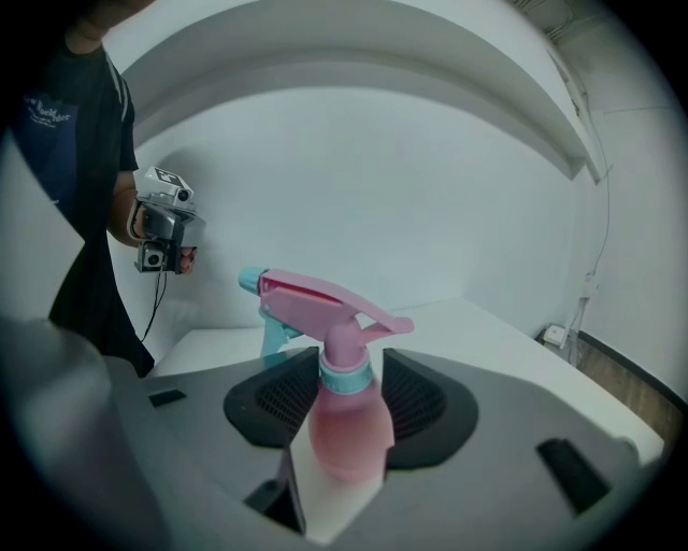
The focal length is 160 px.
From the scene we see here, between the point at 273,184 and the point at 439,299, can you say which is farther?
the point at 439,299

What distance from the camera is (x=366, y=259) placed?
1.213 feet

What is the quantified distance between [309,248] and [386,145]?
29.1 cm

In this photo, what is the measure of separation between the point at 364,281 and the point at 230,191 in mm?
368

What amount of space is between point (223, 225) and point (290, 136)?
0.245 m

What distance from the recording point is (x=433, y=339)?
1.023 feet

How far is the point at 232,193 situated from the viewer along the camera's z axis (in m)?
0.293

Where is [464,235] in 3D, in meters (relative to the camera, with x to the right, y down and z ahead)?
(0.322, -0.098, 0.389)

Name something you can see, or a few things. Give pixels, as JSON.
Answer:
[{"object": "pink spray bottle", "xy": [350, 422]}]

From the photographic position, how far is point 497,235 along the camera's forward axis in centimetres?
40.5

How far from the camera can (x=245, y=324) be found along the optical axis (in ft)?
1.212

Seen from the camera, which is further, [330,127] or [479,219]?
[479,219]

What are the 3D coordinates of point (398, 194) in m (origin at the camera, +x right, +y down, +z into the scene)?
(0.115, -0.174, 0.342)

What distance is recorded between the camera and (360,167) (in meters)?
0.318

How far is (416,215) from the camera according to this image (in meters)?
0.360

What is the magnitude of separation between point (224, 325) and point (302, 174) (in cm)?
42.4

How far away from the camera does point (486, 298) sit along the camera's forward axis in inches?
18.11

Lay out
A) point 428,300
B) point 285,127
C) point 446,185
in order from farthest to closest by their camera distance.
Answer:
point 428,300 > point 446,185 > point 285,127
